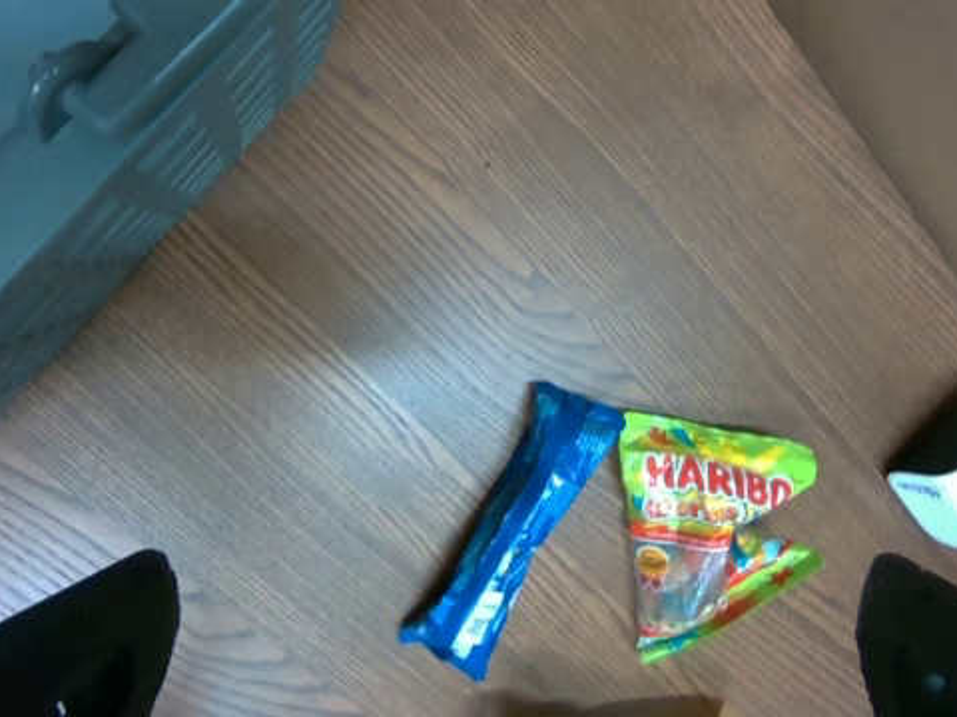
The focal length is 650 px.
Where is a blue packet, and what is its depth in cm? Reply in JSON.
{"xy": [575, 429], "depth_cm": 39.0}
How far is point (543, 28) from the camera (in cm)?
41.1
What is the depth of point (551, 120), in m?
0.42
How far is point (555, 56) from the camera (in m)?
0.41
